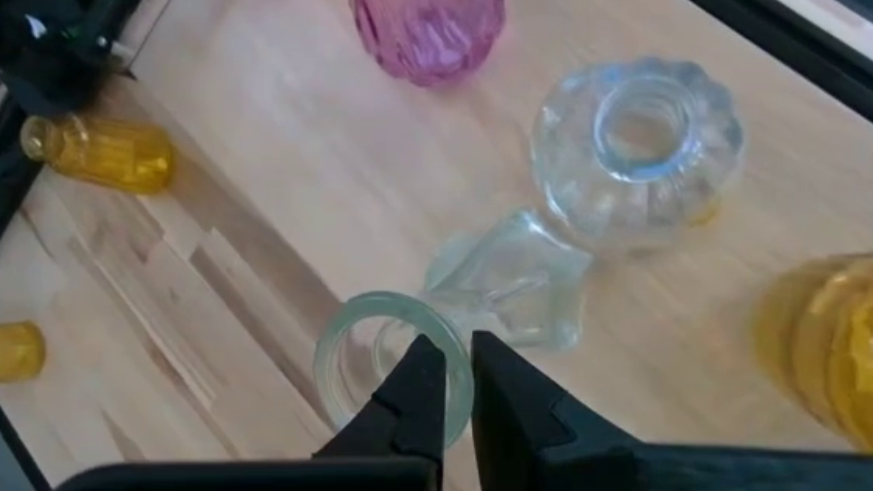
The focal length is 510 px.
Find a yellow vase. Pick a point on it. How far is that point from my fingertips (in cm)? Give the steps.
Where the fingertips would meet: at (457, 355), depth ~ 10.9 cm
Yellow vase: at (112, 153), depth ~ 42.3 cm
Forward = object depth - fingertip depth = 42.3 - 10.9 = 31.4 cm
Right of the fingertips ~ -26.1 cm
Down from the fingertips ~ -11.7 cm
Distance = sqrt(forward**2 + right**2 + down**2) = sqrt(31.4**2 + (-26.1)**2 + (-11.7)**2) = 42.5 cm
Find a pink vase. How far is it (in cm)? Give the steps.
Pixel: (431, 28)
Edge pixels: (361, 38), (496, 38)
Size in the image = 496 - 361 = 135 px
Physical size ~ 5.3 cm
Distance = focal length * physical size / size in the image = 510 * 5.3 / 135 = 20.0 cm
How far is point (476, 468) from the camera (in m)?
0.380
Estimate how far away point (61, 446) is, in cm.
54.1
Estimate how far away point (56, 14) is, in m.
0.480
